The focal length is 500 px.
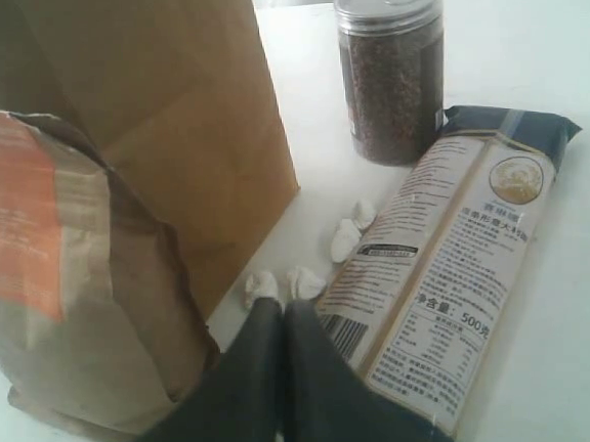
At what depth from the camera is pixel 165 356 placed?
0.23 metres

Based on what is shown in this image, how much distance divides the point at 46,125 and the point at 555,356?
251mm

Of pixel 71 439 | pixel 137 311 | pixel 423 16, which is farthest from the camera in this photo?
pixel 423 16

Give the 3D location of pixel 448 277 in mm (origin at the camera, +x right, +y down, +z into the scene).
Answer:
(82, 30, 276)

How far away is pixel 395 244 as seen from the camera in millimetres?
302

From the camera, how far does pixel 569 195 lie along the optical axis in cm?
33.5

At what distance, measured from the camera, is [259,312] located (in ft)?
0.35

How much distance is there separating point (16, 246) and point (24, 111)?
0.188 feet

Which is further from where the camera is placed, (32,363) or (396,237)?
(396,237)

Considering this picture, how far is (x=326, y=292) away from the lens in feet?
1.02

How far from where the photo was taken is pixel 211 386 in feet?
0.26

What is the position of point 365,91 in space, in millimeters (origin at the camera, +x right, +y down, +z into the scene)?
(51, -95, 367)

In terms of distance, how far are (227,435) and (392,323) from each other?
0.679ft

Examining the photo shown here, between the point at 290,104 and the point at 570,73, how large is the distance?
0.25 meters

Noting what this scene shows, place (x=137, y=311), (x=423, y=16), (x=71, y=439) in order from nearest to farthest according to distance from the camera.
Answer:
(x=137, y=311) < (x=71, y=439) < (x=423, y=16)

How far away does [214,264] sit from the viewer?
314 mm

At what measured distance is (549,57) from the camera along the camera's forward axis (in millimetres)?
473

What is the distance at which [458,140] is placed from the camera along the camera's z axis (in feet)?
1.17

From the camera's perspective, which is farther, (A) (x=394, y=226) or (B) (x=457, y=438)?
(A) (x=394, y=226)

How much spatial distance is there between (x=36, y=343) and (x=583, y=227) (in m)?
0.31

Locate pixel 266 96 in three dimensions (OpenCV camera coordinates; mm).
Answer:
(-18, -80, 322)

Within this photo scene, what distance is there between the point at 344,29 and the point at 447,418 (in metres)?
0.25

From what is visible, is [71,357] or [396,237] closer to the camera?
[71,357]
